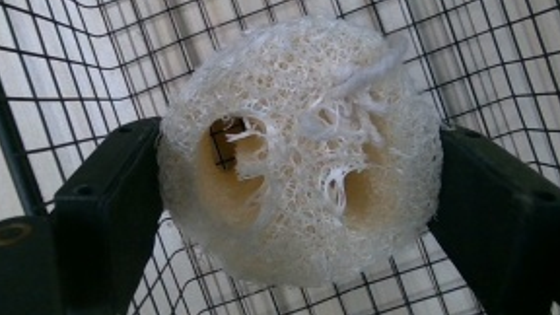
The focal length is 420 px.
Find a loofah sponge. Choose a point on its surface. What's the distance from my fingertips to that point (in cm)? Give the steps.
Where the fingertips would meet: at (283, 139), depth ≈ 11.2 cm
Loofah sponge: at (300, 152), depth ≈ 8.1 cm
Forward = object depth − fingertip depth = 8.1 − 11.2 = -3.1 cm
Right of the fingertips ≈ 0.1 cm
Down from the fingertips ≈ 0.1 cm
Total distance = √(forward² + right² + down²) = √((-3.1)² + 0.1² + 0.1²) = 3.1 cm
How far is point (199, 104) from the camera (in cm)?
8.3
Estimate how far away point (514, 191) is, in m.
0.067
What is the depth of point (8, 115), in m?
0.096
